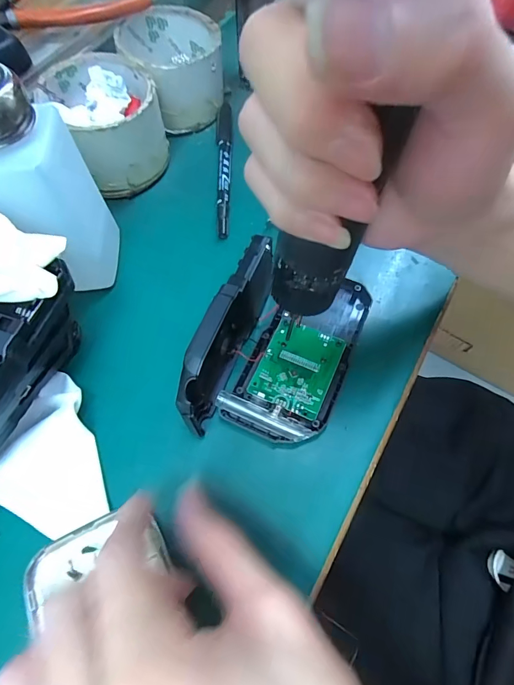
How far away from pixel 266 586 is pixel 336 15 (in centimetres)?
17.2

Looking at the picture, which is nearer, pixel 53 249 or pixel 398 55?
pixel 398 55

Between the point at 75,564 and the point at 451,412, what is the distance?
312 mm

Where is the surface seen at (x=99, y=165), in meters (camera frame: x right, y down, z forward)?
(-0.112, -0.126, 0.281)

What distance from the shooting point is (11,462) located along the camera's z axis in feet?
0.73

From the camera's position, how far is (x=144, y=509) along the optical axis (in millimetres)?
161

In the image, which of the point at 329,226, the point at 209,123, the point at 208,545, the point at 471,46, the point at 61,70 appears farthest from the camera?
the point at 209,123

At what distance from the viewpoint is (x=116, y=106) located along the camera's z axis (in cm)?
28.4

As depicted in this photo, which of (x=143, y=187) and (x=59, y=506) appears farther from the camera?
(x=143, y=187)

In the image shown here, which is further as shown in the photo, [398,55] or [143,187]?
[143,187]

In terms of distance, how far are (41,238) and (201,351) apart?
0.10m

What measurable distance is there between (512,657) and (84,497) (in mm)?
331

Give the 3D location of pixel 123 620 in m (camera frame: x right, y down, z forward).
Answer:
(-0.038, 0.080, 0.113)

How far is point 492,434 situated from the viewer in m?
0.35

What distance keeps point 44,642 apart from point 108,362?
153mm

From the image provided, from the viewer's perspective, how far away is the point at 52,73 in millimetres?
278

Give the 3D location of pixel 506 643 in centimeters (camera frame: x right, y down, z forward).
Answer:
(19.1, 23.0, 30.3)

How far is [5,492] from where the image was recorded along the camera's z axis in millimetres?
217

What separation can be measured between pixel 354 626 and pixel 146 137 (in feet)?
1.33

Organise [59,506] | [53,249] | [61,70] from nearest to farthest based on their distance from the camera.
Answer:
[53,249]
[59,506]
[61,70]

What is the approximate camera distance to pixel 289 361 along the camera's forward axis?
9.56 inches

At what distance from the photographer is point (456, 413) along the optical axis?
0.35 m

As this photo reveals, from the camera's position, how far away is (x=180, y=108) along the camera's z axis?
320 mm
